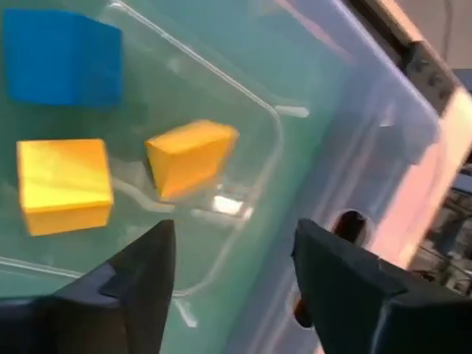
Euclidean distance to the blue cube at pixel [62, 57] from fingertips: 8.3 cm
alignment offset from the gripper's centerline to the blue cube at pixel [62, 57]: left by 5.8 cm and up by 5.6 cm
